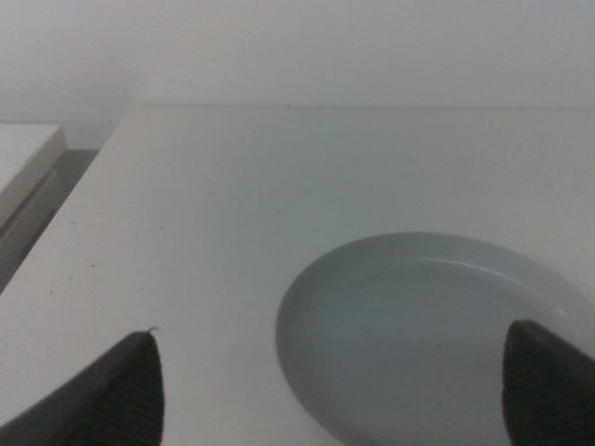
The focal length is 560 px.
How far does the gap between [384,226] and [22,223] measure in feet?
1.029

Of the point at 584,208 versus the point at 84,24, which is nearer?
the point at 584,208

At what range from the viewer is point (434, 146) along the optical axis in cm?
52.1

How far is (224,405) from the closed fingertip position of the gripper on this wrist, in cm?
18.4

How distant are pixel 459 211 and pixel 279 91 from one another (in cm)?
26.1

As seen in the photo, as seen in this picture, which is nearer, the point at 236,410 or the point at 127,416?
the point at 127,416

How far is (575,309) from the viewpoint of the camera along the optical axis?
0.316 metres

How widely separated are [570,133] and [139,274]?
422 mm

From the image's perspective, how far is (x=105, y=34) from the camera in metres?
0.576

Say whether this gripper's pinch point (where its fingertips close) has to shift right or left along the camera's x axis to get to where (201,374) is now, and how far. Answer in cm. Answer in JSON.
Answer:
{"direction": "left", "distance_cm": 6.0}

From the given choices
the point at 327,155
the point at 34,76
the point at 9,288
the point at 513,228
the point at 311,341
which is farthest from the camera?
the point at 34,76

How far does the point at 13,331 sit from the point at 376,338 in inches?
8.29

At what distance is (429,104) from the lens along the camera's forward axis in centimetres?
60.5

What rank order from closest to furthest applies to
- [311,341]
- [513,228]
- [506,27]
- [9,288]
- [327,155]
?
[311,341] → [9,288] → [513,228] → [327,155] → [506,27]

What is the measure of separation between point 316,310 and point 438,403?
9.1 centimetres

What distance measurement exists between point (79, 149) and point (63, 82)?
78 mm

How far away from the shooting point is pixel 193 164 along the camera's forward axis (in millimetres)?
502

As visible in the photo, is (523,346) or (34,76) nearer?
(523,346)

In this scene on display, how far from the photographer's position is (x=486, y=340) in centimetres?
31.5

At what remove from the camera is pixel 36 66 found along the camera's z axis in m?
0.598

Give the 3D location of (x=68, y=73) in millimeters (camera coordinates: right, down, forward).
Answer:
(-239, -156, 601)

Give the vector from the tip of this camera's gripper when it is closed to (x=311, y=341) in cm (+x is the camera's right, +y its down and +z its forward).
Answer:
(-0.1, 3.8, 20.0)

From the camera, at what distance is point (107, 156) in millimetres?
517

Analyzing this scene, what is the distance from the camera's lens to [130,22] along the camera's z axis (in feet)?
1.866

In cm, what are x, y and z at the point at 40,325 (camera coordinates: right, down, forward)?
(-15.1, 6.0, 33.8)

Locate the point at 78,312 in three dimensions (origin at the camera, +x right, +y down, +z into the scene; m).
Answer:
(-0.132, 0.054, 0.346)

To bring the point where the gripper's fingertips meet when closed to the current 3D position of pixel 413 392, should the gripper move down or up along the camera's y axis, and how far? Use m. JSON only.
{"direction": "down", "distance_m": 0.058}
